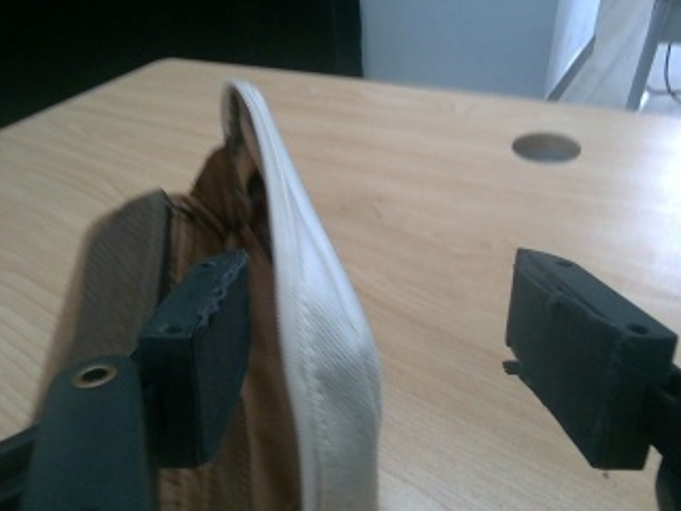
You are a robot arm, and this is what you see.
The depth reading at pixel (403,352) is 226 millimeters.
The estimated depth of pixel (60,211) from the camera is 367 millimeters.
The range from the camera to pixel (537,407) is 197 millimeters.
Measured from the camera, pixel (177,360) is 67 millimeters away.
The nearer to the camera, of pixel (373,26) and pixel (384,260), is pixel (384,260).
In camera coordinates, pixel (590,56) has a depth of 2069 millimeters.
